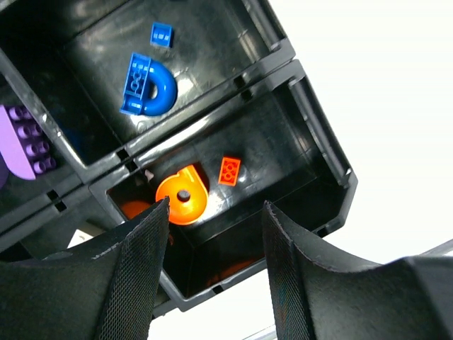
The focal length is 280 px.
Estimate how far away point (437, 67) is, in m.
0.247
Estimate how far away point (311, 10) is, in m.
0.235
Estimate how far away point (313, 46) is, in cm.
24.2
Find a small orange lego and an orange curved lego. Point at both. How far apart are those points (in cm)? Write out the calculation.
Small orange lego: at (230, 166), depth ~ 25.5 cm
Orange curved lego: at (186, 210), depth ~ 25.4 cm
Offset in the image plane ~ 5.7 cm
Depth offset = 25.5 - 25.4 = 0.1 cm
Distance = sqrt(offset in the image plane**2 + depth offset**2) = sqrt(5.7**2 + 0.1**2) = 5.7 cm
